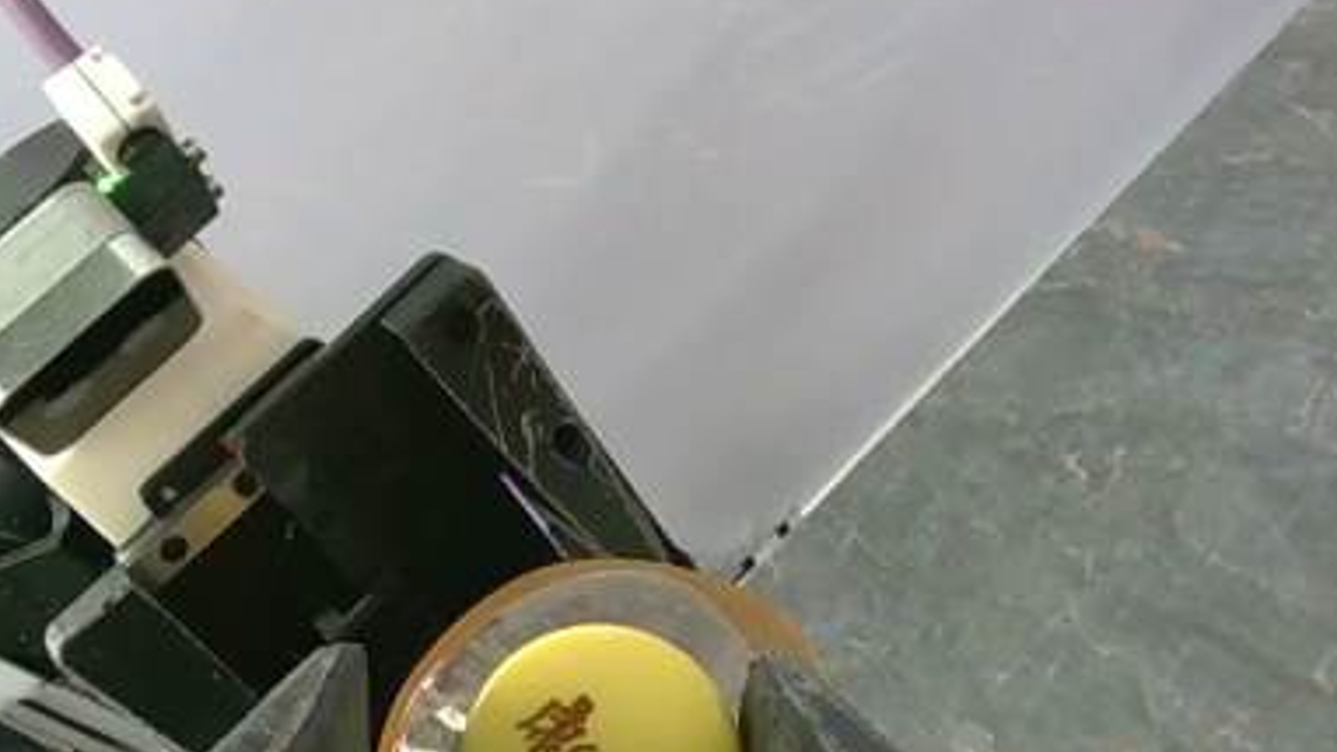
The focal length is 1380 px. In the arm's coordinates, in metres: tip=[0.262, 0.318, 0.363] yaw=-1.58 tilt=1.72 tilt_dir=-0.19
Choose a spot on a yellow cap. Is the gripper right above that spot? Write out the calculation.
Yellow cap: pixel (603, 739)
Spot straight below the gripper: below the picture
Error right in the picture ≈ 0.006 m
Error up in the picture ≈ -0.013 m (measured in the arm's xy plane; from this camera angle, the point appears above the landing spot)
Picture right, in the arm's axes = (cos(yaw), sin(yaw)) = (cos(-1.58), sin(-1.58)) = (-0.009, -1.000)
Picture up, in the arm's axes = (-sin(yaw), cos(yaw)) = (1.000, -0.009)
Move = error right × picture right + error up × picture up = 0.006 × (-0.009, -1.000) + (-0.013) × (1.000, -0.009) = (-0.013, -0.006) m
Goal = tip + move = (0.262, 0.318) + (-0.013, -0.006) = (0.249, 0.312) m
Distance to move = √((-0.013)² + (-0.006)²) = 0.014 m
Lined up (within 0.02 m)? 0.014 < 0.02, so yes
